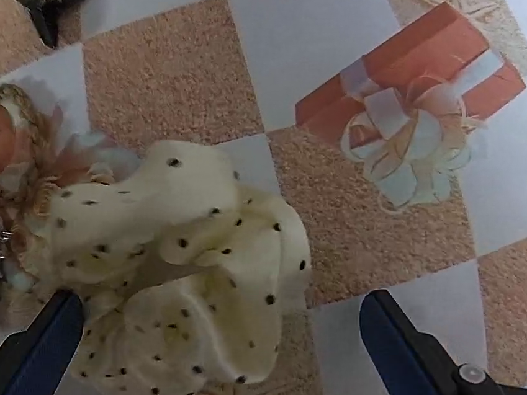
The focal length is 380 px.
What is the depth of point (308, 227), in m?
0.129
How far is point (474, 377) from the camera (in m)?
0.064
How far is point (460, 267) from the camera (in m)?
0.117
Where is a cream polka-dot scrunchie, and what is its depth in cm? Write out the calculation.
Location: (183, 263)
Endpoints: (134, 173), (212, 381)
Size in pixels = √((212 - 134)² + (381 - 173)²) = 222 px
Real size ≈ 6.5 cm
Depth = focal length × real size / size in pixels = 380 × 6.5 / 222 = 11.1 cm
